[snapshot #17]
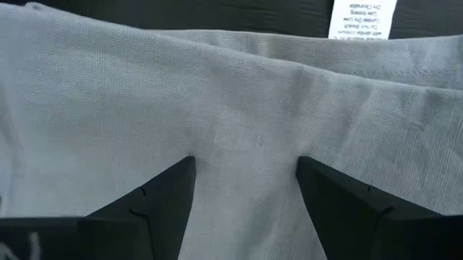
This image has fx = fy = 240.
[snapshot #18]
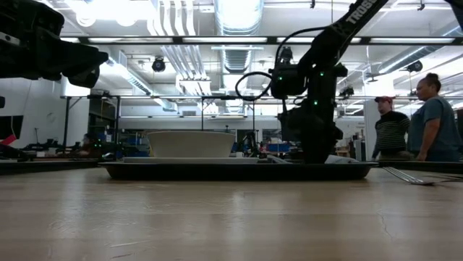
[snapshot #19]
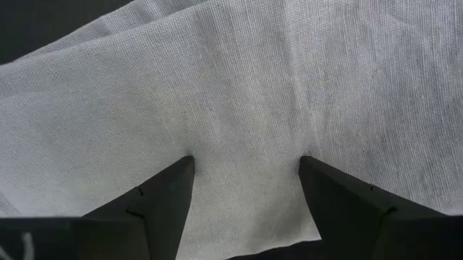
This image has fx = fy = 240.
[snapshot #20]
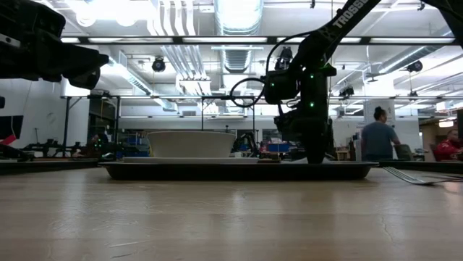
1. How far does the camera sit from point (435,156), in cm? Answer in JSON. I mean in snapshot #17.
{"estimate_cm": 10.3}
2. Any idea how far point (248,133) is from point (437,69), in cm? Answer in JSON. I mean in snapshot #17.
{"estimate_cm": 8.4}
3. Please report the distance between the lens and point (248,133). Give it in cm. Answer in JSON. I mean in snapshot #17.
{"estimate_cm": 10.8}
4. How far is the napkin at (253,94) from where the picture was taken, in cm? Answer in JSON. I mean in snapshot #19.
{"estimate_cm": 10.1}
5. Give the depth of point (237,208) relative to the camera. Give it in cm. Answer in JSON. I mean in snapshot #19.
{"estimate_cm": 12.0}
